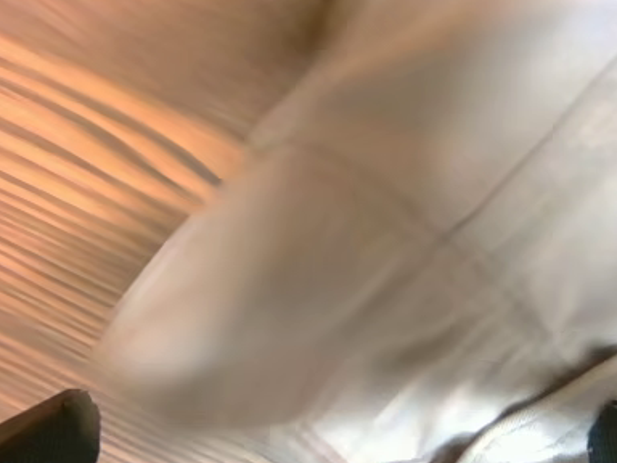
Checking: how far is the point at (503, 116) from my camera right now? 10.8 cm
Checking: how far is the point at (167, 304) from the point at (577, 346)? 10.1 cm
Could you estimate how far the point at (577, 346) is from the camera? 11.5 cm
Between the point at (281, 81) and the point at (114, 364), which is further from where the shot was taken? the point at (114, 364)
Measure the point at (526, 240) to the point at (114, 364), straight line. 11.2 cm
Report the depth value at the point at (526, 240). 11.3 cm
